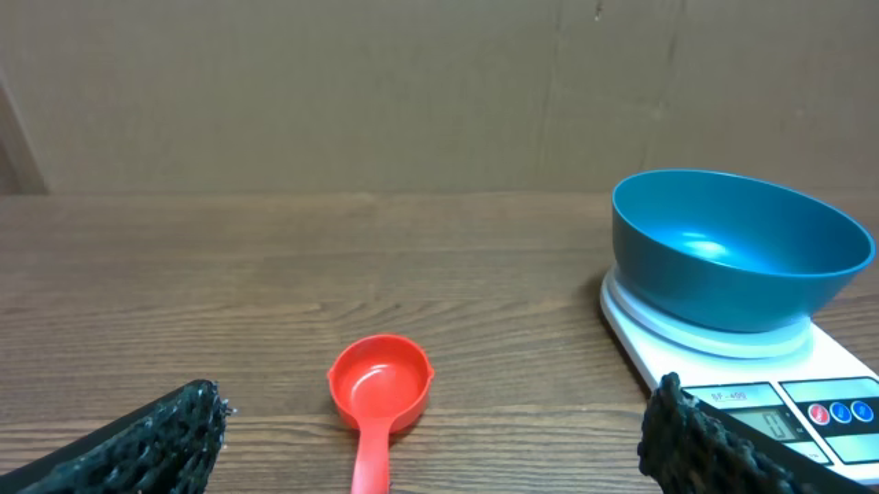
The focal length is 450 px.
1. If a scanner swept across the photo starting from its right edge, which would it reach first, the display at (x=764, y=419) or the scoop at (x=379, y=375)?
The display.
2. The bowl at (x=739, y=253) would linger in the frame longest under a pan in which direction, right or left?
Right.
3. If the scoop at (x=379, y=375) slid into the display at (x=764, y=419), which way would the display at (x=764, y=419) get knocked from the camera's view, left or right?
Right.
